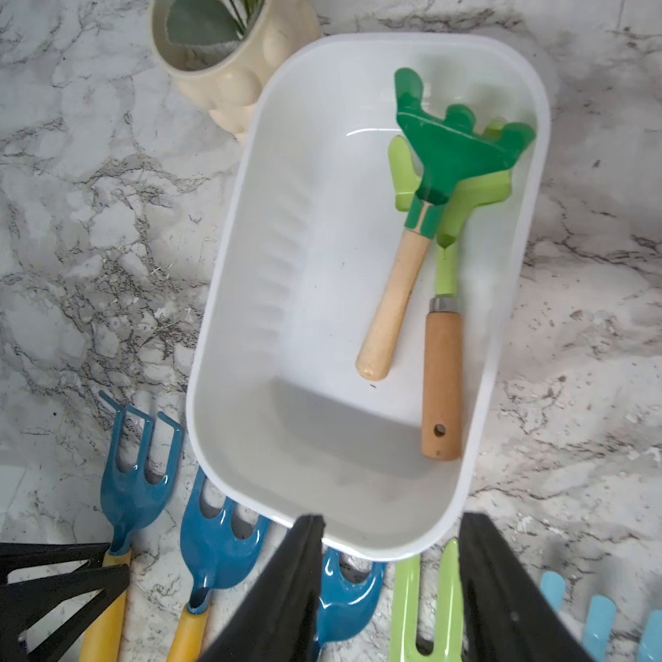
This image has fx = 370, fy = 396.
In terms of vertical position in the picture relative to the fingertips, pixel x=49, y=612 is further down.
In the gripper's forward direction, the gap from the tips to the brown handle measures 11 cm.
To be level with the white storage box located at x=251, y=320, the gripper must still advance 16 cm.
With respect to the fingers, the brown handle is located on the right.
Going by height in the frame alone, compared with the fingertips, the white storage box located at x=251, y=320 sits higher.
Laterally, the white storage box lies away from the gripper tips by 9 cm left.
